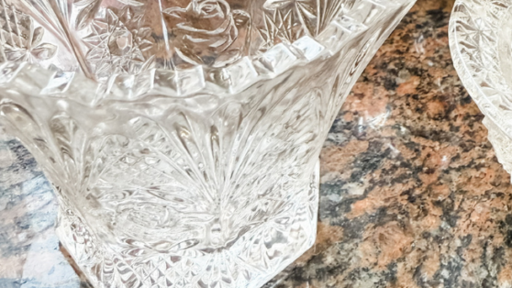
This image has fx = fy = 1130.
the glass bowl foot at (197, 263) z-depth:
36.7 centimetres
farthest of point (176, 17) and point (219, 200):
point (176, 17)
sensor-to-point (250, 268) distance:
37.4 centimetres
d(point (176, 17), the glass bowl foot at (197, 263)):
11.4 centimetres
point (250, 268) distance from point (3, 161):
10.3 centimetres
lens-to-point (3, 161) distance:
40.7 centimetres
